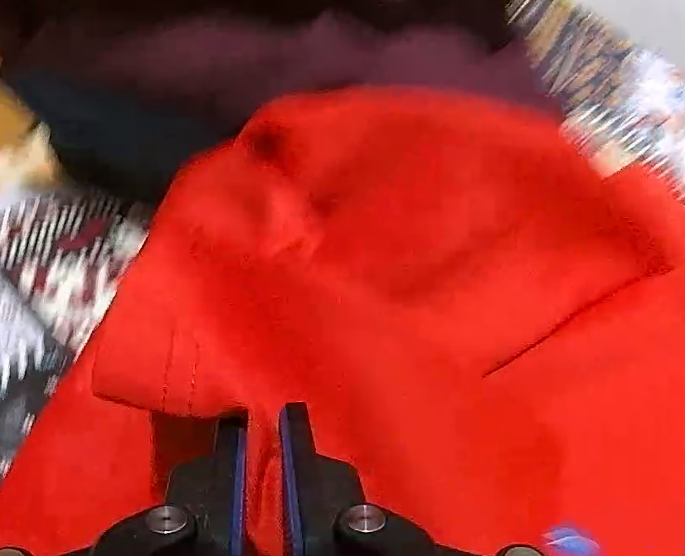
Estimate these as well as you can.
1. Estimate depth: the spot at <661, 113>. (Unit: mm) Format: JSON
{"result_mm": 420}
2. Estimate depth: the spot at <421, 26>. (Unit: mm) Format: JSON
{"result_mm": 224}
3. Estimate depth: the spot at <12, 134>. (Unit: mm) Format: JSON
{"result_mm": 443}
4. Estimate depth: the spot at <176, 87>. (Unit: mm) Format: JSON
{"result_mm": 202}
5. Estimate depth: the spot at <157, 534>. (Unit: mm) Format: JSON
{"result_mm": 68}
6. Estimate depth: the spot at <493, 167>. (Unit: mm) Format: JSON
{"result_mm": 202}
